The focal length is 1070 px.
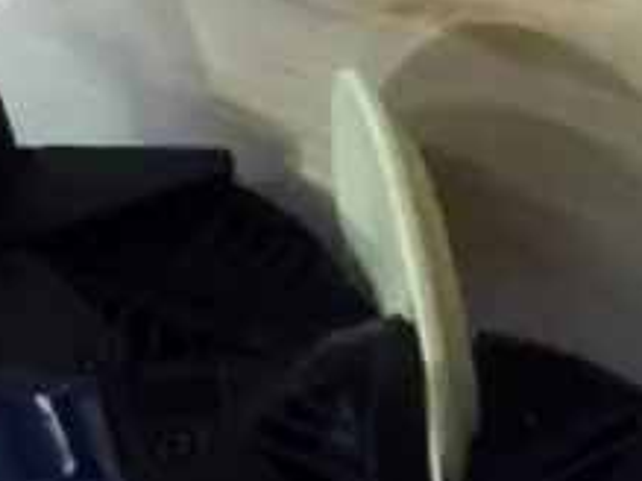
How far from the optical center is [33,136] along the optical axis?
0.364m

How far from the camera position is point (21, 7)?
34.1 centimetres

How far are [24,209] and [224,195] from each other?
0.151ft

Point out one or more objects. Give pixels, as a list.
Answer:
- cream-yellow plate [403, 294]

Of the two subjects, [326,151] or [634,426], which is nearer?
[634,426]

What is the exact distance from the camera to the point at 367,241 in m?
0.235

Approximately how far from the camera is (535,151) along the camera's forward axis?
0.219 m

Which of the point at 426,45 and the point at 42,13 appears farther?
the point at 42,13

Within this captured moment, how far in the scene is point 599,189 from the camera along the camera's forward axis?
0.211m

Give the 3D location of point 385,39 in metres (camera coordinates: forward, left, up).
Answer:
(0.239, -0.015, 0.045)

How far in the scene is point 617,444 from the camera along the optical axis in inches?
5.56

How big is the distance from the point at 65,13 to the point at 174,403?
0.151 m

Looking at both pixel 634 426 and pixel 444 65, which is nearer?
pixel 634 426

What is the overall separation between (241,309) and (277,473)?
0.098m

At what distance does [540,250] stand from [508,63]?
4.1 centimetres

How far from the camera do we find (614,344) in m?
0.222

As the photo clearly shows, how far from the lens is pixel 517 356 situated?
16.6 cm

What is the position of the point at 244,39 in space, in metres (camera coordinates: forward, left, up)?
(0.272, 0.018, 0.050)
